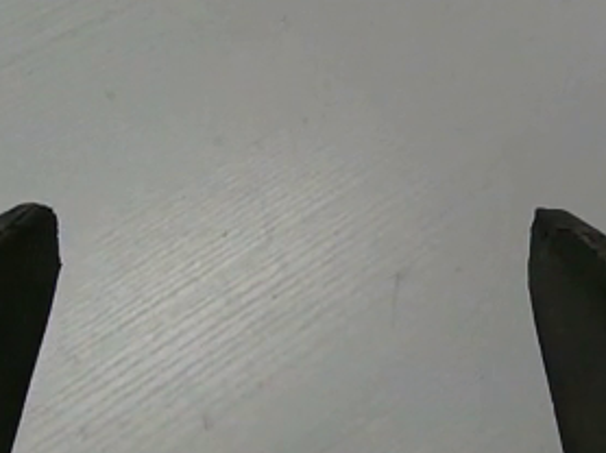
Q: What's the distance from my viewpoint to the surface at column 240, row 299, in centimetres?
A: 37.1 cm
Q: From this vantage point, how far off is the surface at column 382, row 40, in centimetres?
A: 41.0 cm
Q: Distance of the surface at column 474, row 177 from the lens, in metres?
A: 0.393 m
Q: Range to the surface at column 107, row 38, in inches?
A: 15.8 in
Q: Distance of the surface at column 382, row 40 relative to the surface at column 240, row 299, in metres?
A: 0.143 m
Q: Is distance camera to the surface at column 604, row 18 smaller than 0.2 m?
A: no
